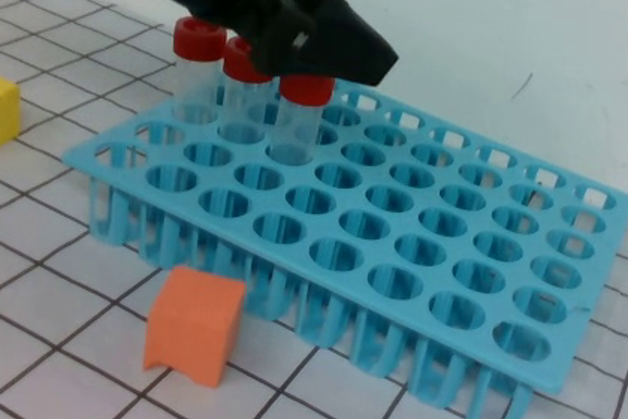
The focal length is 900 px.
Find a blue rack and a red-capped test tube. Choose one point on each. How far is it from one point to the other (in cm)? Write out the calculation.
Blue rack: pixel (425, 238), depth ≈ 46.1 cm
Red-capped test tube: pixel (305, 93), depth ≈ 47.5 cm
Gap in the image plane ≈ 9.7 cm
Depth gap = 47.5 - 46.1 = 1.4 cm
Straight-line distance = √(gap in the image plane² + depth gap²) = √(9.7² + 1.4²) = 9.8 cm
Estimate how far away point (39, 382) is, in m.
0.391
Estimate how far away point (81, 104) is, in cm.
60.0
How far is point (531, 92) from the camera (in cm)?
63.4
